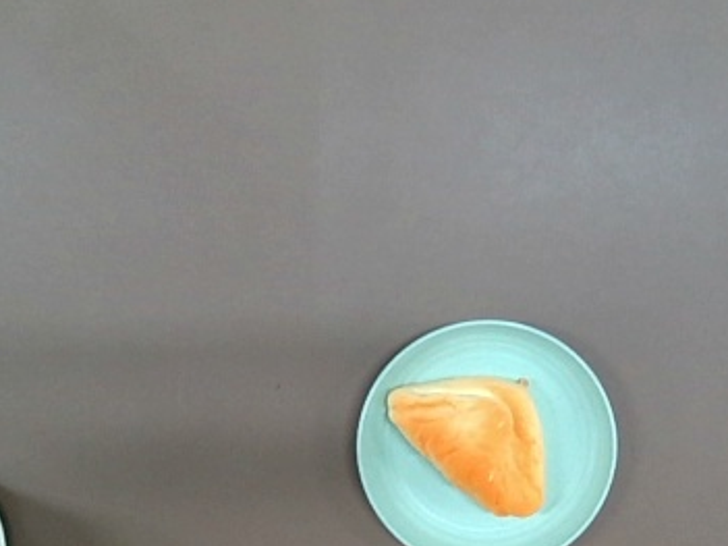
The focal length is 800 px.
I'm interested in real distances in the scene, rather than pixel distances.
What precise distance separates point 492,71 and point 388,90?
0.079 m

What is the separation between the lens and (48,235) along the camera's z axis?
0.646 m

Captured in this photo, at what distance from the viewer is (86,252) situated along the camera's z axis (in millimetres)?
644

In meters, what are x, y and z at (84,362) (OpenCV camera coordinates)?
(-0.219, 0.071, 0.649)

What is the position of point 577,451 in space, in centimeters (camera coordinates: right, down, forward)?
(16.6, 13.8, 60.2)

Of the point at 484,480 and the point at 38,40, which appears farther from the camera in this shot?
the point at 38,40

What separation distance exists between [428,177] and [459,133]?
0.132 ft

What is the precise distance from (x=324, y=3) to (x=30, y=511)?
466mm

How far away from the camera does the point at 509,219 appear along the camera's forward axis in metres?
0.609

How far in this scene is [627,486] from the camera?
2.004ft

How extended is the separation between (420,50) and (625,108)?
0.161 metres

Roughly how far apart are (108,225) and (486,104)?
0.305 metres

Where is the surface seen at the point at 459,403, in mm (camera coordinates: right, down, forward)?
(72, 97, 588)

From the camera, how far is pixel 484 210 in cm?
61.1

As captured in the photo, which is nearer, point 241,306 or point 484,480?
point 484,480

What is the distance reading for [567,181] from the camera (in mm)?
604

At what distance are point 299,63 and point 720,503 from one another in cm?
47.6

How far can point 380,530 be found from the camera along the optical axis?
0.632m

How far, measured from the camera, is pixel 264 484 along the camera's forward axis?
2.100ft

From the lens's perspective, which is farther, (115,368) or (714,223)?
(115,368)

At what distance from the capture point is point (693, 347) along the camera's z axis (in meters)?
0.600
